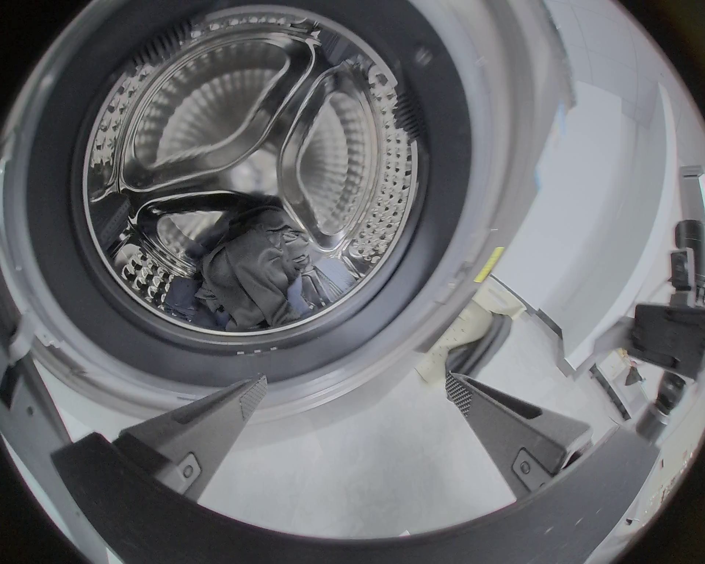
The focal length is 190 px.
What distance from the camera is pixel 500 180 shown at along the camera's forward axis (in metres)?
0.131

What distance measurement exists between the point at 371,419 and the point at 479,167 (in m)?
0.569

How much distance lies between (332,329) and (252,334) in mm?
101

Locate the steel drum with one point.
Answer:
(219, 111)

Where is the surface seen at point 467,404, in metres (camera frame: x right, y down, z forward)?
(0.056, 0.059, 0.073)

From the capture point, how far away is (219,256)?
0.753 ft

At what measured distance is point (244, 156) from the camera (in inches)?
9.84

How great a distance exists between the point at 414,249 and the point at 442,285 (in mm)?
47

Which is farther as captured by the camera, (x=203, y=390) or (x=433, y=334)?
(x=433, y=334)

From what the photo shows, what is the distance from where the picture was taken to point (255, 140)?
0.241 metres

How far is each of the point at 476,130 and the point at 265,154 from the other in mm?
307

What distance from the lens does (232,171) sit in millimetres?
257

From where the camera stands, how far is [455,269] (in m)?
0.170

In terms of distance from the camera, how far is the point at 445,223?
15.8 cm

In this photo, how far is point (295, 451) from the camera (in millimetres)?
330

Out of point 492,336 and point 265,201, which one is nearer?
point 265,201

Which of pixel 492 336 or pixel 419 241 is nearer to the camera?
pixel 419 241

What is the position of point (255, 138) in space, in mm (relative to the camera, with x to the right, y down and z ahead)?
(-152, -227, 240)
